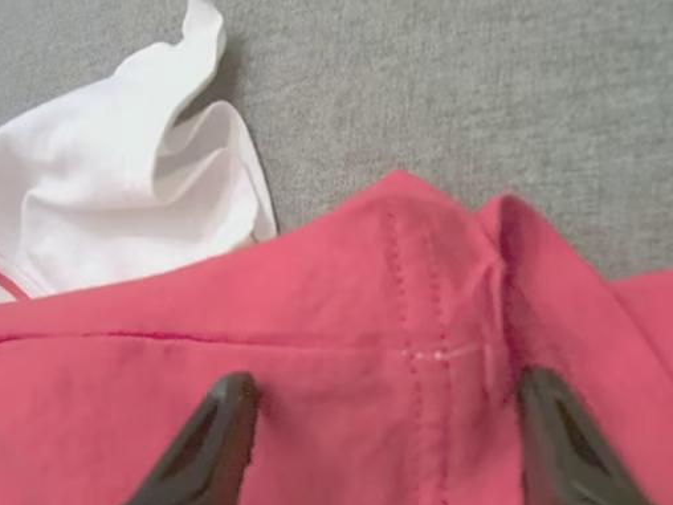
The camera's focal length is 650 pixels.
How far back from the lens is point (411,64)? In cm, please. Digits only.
15.1
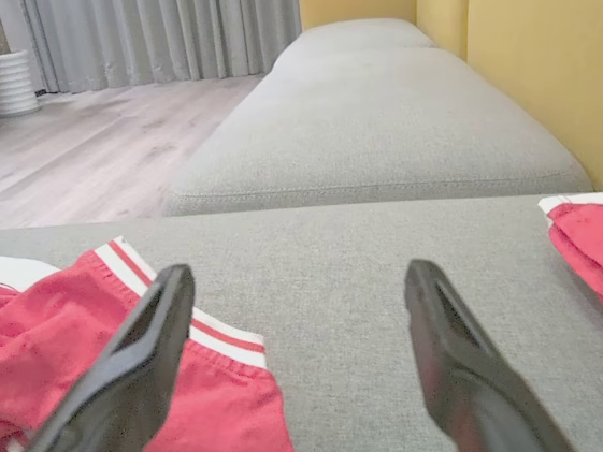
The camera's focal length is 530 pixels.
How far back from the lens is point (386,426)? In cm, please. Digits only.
23.2
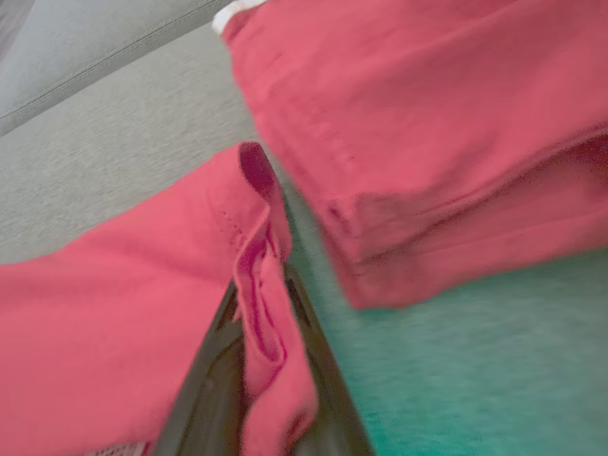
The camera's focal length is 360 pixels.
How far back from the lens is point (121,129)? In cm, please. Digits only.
21.6
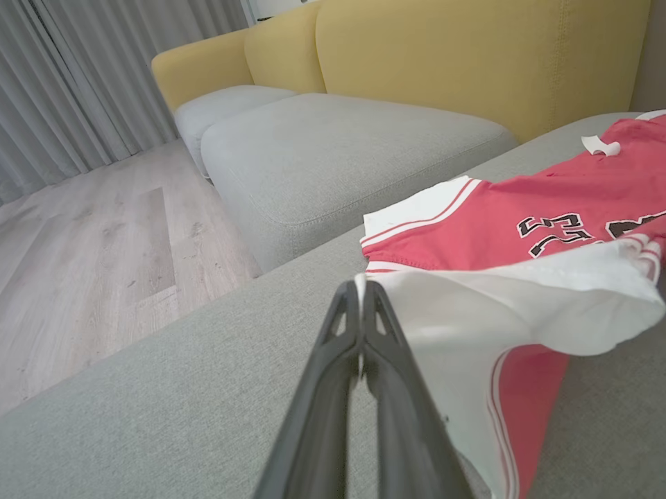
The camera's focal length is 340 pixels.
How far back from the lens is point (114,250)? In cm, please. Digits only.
150.7
